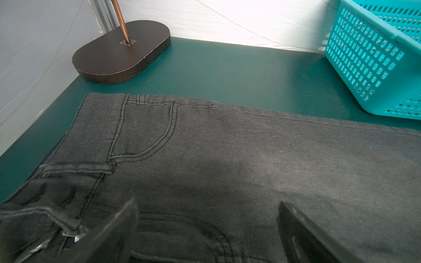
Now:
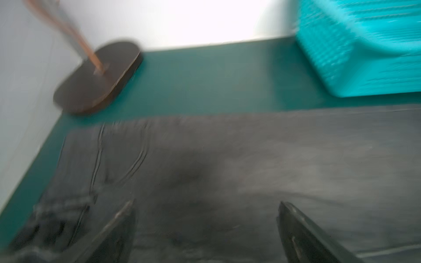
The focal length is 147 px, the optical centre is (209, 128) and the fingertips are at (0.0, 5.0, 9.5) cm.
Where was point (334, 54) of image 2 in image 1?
[378, 67]
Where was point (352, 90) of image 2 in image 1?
[387, 108]
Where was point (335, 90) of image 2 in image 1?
[369, 106]
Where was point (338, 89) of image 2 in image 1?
[373, 106]
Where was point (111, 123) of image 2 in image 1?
[135, 95]
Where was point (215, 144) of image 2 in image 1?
[248, 135]
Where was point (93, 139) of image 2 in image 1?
[116, 105]
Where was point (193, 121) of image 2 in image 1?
[225, 108]
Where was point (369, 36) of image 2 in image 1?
out of view
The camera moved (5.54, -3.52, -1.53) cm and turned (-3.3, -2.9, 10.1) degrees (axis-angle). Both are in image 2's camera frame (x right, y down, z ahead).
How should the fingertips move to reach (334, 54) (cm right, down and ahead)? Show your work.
Same point in image 1: (378, 67)
Lens distortion: small
With the camera's turn undone = (378, 67) rotated by (3.3, 2.9, -10.1) degrees = (387, 20)
Parallax in x = 387 - 334 = 53 px
Pixels from centre = 387 - 209 = 178 px
Depth = (focal length * move right - pixels from centre * move ahead) / parallax = (147 * 5.54 - 178 * (-1.53)) / 53 = (814.38 - (-272.34)) / 53 = 1086.72 / 53 = 20.5 cm
Right of the camera: about 17.5 cm
Down from the camera: about -9.8 cm
Offset = (right, down, depth) - fingertips = (17.5, -9.8, 20.5) - (0.0, 5.0, 9.5) = (17.5, -14.8, 11.0) cm
Is that point where the fingertips would close? no
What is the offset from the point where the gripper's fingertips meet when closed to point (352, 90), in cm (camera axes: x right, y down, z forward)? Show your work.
Same point in image 1: (387, 108)
Lens distortion: small
With the camera's turn undone = (387, 108) rotated by (3.3, 2.9, -10.1) degrees = (402, 63)
Parallax in x = 402 - 352 = 50 px
Pixels from centre = 402 - 209 = 193 px
Depth = (focal length * move right - pixels from centre * move ahead) / parallax = (147 * 5.54 - 193 * (-1.53)) / 50 = (814.38 - (-295.29)) / 50 = 1109.67 / 50 = 22.2 cm
Right of the camera: about 21.6 cm
Down from the camera: about -5.5 cm
Offset = (right, down, depth) - fingertips = (21.6, -5.5, 22.2) - (0.0, 5.0, 9.5) = (21.6, -10.5, 12.7) cm
Is that point where the fingertips would close? no
